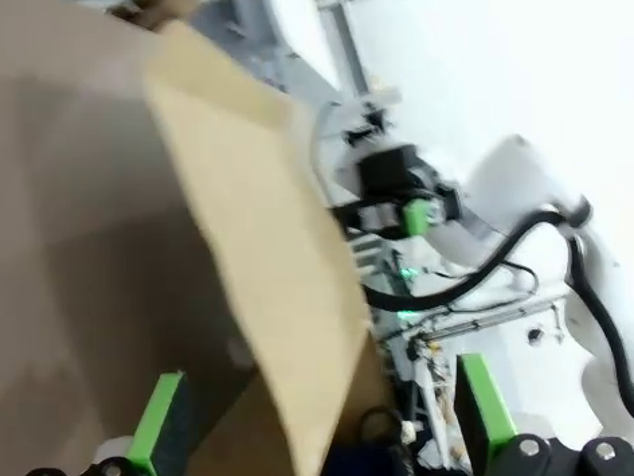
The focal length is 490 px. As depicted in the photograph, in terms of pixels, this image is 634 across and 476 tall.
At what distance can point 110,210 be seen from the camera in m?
0.239

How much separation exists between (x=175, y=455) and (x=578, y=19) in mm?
4328

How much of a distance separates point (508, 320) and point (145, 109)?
2.822 meters

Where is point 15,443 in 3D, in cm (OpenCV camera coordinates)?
(-10.9, 7.4, 14.2)

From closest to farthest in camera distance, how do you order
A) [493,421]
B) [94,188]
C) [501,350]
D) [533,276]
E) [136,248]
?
[493,421] → [94,188] → [136,248] → [533,276] → [501,350]

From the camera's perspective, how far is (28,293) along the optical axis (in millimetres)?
171

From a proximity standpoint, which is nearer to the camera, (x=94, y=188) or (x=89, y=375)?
(x=89, y=375)

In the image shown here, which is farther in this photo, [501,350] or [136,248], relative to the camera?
[501,350]

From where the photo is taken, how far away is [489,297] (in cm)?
229.4

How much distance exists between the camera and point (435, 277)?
2937 mm

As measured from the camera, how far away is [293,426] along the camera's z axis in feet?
0.579

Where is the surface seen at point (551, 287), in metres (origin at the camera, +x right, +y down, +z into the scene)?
(1.414, 0.296, 2.705)

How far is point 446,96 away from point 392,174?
3.580 metres

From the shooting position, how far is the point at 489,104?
144.40 inches

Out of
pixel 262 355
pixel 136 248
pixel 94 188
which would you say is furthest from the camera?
pixel 136 248

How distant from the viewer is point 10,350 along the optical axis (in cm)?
15.3

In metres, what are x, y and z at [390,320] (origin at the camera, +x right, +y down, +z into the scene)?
(0.357, 0.403, 2.341)

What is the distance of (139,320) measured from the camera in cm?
24.0

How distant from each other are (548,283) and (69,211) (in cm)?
293.4

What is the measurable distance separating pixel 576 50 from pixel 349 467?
13.423ft

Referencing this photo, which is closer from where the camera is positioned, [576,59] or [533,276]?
[533,276]

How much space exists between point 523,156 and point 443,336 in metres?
2.365

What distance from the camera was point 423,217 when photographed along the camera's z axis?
0.372m
